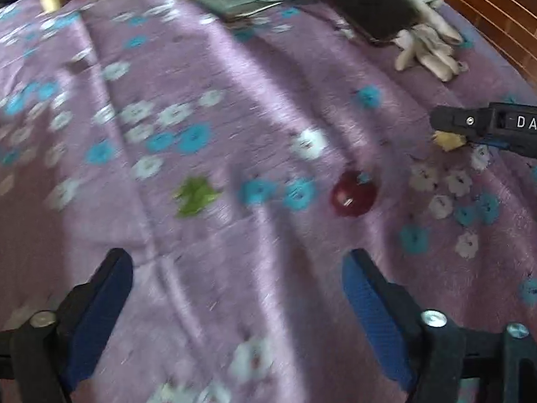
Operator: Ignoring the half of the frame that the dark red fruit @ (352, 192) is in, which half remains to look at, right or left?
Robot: Left.
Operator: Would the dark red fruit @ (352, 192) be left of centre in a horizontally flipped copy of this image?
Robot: Yes.
